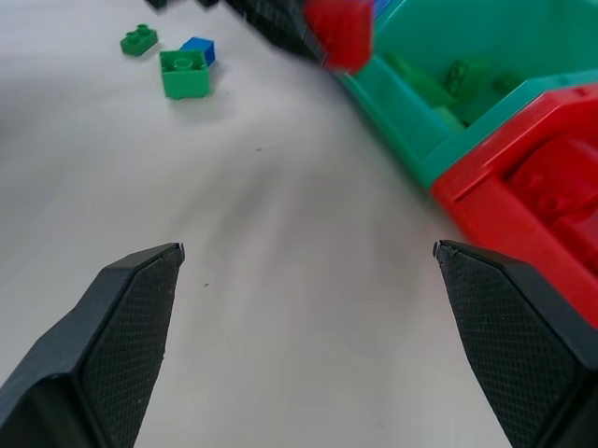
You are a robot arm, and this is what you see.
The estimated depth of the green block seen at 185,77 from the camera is 10.0 inches.
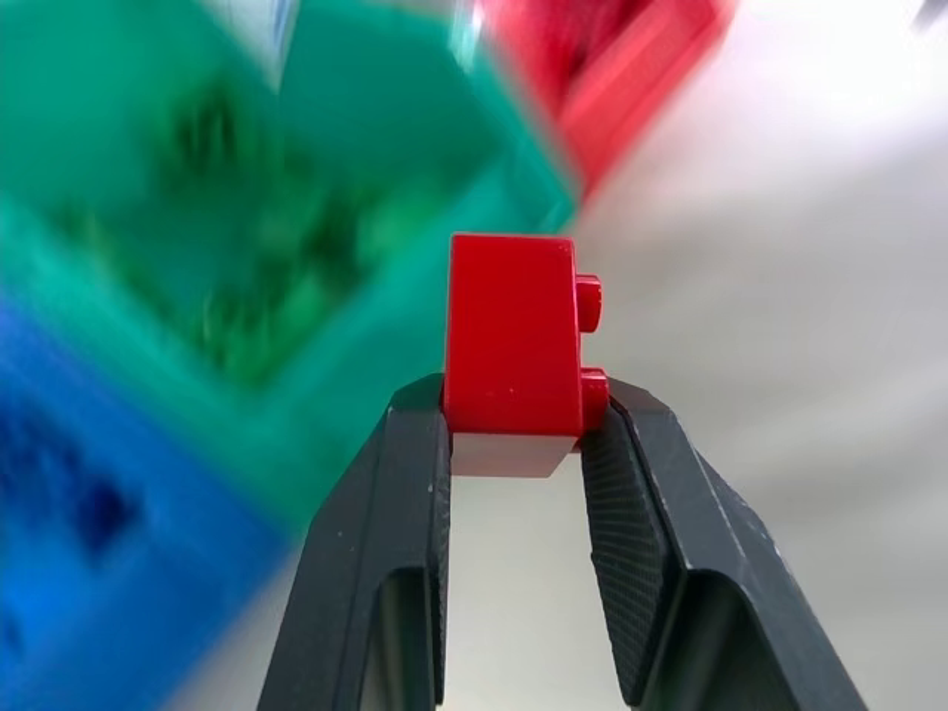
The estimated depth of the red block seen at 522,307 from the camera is 3.4 inches.
